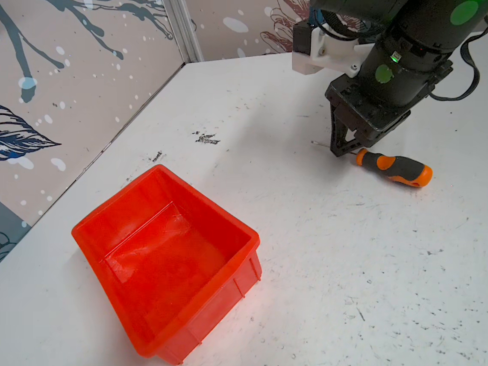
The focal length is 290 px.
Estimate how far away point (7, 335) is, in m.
0.349
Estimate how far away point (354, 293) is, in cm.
26.2
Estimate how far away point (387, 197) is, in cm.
31.6
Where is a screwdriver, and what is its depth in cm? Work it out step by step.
Position in the image: (394, 171)
Edges: (356, 156), (431, 178)
Size in the image = √((431 − 356)² + (178 − 156)²) = 78 px
Real size ≈ 8.3 cm
Distance = focal length × real size / size in the image = 290 × 8.3 / 78 = 30.9 cm
